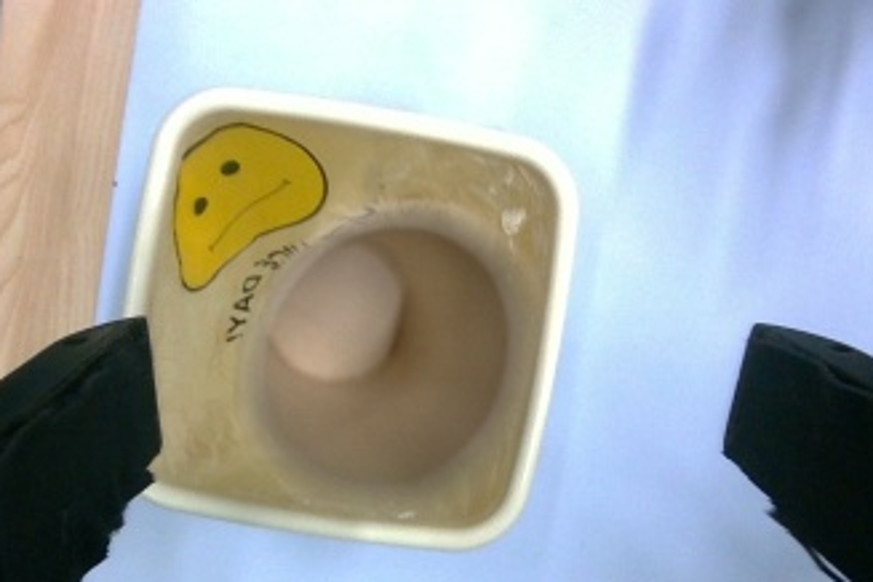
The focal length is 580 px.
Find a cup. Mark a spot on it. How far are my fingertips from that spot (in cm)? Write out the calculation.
Where the fingertips would meet: at (436, 359), depth: about 11.4 cm
Cup: at (351, 278), depth: about 33.9 cm
Ahead = object depth - fingertip depth = 33.9 - 11.4 = 22.5 cm
Right of the fingertips: about -3.1 cm
Down from the fingertips: about -3.2 cm
Distance = sqrt(ahead^2 + right^2 + down^2) = sqrt(22.5^2 + (-3.1)^2 + (-3.2)^2) = 22.9 cm
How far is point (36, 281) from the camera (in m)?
0.37
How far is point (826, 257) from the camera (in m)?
0.36
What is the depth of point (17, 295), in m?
0.37
